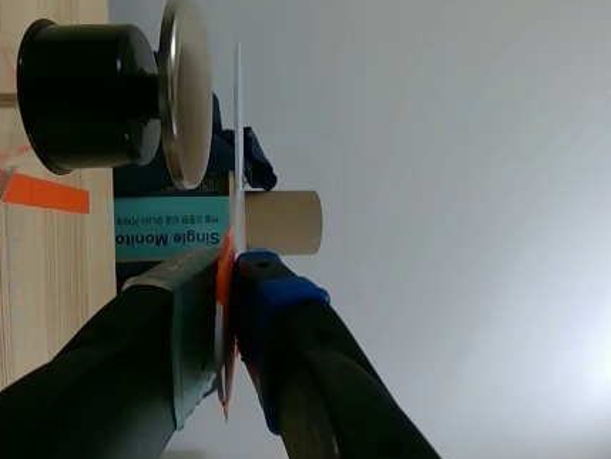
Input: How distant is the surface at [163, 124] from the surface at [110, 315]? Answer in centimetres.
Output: 5.2
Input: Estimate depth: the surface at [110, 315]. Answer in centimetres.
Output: 9.0
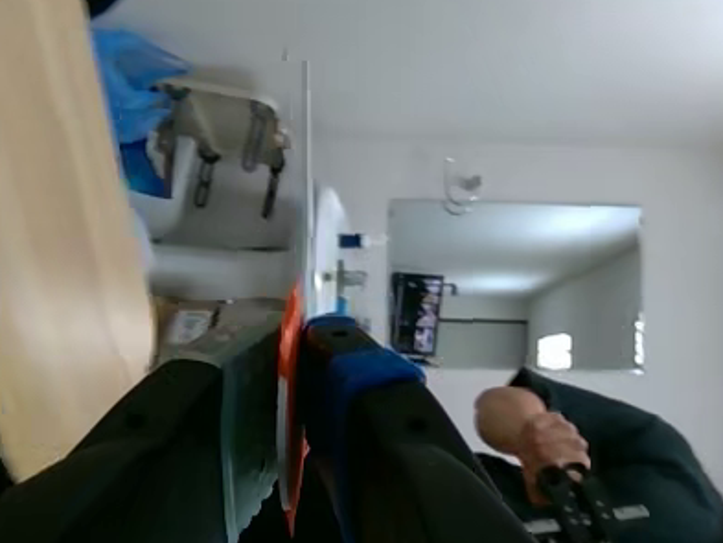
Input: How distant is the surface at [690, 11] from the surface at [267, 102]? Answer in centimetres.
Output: 111.3
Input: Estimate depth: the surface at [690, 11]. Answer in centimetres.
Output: 161.2
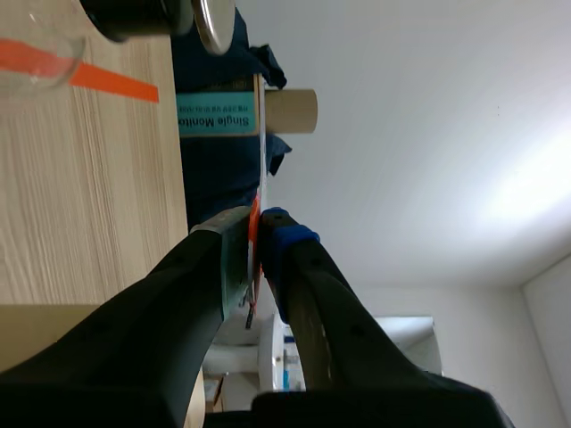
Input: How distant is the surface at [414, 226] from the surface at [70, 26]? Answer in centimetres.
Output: 169.0
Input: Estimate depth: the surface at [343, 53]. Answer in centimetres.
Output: 98.1
